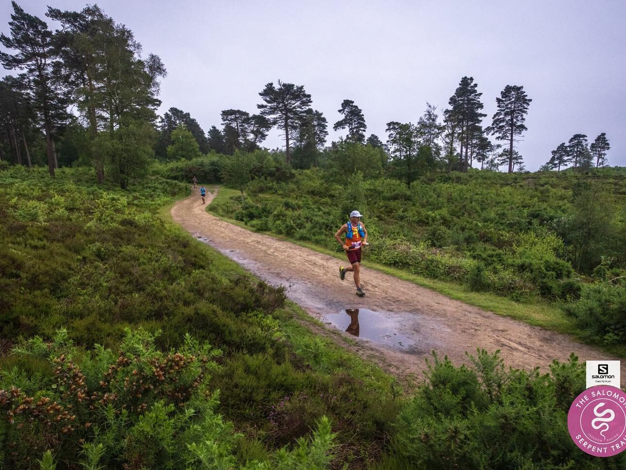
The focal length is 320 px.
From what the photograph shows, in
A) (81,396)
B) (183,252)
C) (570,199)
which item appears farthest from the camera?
(570,199)

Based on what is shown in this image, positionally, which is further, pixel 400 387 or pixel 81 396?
pixel 400 387

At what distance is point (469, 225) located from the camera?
74.1 ft

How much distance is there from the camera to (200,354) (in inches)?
141

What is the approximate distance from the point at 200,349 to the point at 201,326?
0.93 metres

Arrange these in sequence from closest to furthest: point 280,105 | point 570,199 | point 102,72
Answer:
1. point 102,72
2. point 570,199
3. point 280,105

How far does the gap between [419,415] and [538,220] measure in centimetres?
2539

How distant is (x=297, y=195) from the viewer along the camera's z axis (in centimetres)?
3409

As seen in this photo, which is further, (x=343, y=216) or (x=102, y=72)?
(x=102, y=72)

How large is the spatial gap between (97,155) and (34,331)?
2893 cm

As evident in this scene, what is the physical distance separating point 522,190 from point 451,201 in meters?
12.6

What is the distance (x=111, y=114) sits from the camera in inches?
1096

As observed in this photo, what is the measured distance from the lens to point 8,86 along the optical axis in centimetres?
3609

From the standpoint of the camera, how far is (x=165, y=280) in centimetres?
679

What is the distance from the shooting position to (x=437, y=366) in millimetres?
3373

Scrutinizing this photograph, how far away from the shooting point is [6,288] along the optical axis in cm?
476

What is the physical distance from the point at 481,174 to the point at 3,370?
54112 mm

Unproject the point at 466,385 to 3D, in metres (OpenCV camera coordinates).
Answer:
(1.45, 1.43, 3.12)

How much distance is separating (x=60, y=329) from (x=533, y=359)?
23.4ft

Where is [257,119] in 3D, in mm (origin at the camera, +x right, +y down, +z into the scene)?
(-10105, -20677, 57936)

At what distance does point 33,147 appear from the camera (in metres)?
57.0

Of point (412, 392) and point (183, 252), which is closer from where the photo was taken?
point (412, 392)

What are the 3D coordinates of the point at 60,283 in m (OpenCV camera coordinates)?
(-4.51, 0.86, 5.64)
